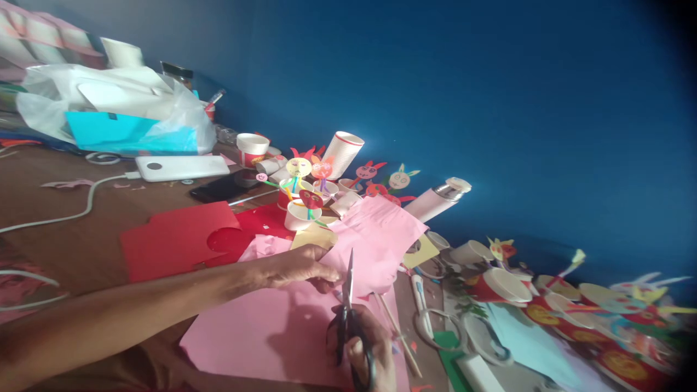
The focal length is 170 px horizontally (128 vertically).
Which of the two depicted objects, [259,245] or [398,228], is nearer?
[259,245]

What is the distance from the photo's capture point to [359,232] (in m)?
0.34

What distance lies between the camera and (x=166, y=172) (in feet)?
1.02

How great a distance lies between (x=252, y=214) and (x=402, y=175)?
37.4cm

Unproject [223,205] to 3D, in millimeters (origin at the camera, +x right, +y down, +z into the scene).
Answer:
(-249, 24, 319)

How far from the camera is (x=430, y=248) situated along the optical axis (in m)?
0.44

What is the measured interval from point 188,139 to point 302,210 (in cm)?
34.6

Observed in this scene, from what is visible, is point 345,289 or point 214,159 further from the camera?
point 214,159

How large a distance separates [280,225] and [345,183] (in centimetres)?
24.2

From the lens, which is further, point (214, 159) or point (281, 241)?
point (214, 159)

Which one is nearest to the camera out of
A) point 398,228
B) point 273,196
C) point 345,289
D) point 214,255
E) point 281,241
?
point 345,289

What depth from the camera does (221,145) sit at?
52.0 centimetres

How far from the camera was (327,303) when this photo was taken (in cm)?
27.4

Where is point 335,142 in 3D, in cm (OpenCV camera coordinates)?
(-3.1, -16.3, 39.4)

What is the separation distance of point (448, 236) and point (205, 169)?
2.234 feet

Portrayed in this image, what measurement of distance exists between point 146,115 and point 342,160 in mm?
473

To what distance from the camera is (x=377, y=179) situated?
0.48 m

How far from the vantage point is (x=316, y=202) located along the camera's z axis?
0.985 ft

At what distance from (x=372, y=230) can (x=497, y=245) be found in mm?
368

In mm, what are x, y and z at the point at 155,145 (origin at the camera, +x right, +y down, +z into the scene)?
(-411, -142, 329)

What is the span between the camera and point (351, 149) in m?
0.40

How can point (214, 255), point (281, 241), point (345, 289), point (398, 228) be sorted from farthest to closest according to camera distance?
point (398, 228) > point (281, 241) > point (214, 255) > point (345, 289)

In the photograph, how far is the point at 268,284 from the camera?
7.89 inches
